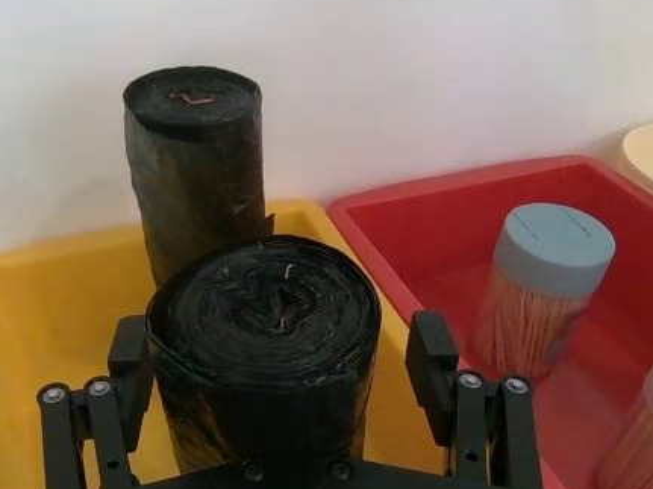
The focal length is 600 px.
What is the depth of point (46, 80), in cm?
24.0
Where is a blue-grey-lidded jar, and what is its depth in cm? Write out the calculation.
Position in the image: (556, 250)
Edge pixels: (492, 274), (584, 307)
Apparent size = √((584 − 492)² + (307 − 274)²) = 98 px
Real size ≈ 4.6 cm
Distance from the camera = focal length × real size ÷ apparent size = 600 × 4.6 ÷ 98 = 28.2 cm
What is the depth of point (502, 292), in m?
0.31
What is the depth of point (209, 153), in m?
0.19
